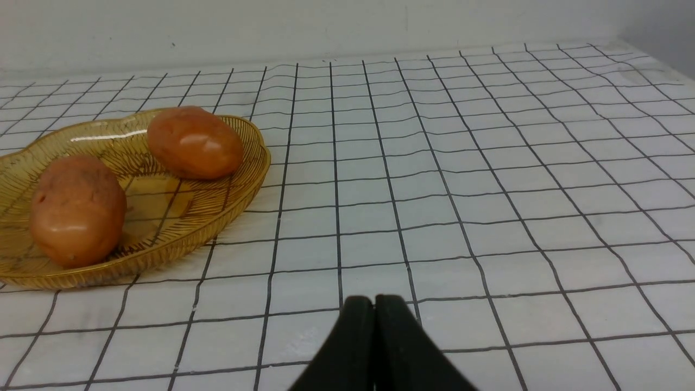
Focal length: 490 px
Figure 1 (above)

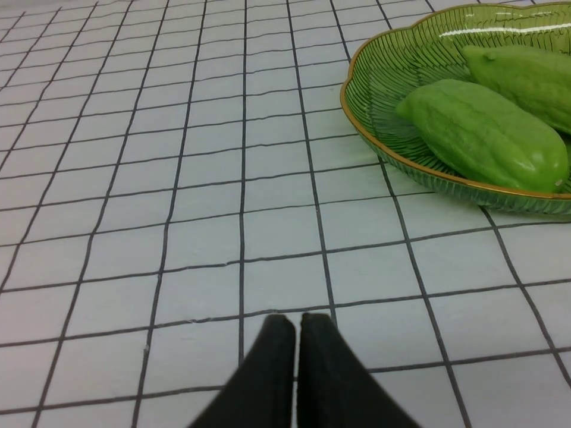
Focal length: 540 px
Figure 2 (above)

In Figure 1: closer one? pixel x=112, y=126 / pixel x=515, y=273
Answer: Pixel x=515, y=273.
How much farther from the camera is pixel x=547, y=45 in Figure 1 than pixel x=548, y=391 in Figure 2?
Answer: 50.6 cm.
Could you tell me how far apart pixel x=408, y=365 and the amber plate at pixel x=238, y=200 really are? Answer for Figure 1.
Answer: 29.9 cm.
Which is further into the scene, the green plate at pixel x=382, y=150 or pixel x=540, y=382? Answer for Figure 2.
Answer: The green plate at pixel x=382, y=150.
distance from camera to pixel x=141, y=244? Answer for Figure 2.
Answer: 33.5 cm.
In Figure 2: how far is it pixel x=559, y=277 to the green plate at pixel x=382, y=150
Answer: 11.7 cm.
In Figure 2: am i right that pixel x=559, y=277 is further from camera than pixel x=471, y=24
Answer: No.
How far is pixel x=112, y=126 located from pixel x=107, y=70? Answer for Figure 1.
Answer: 31.7 cm.
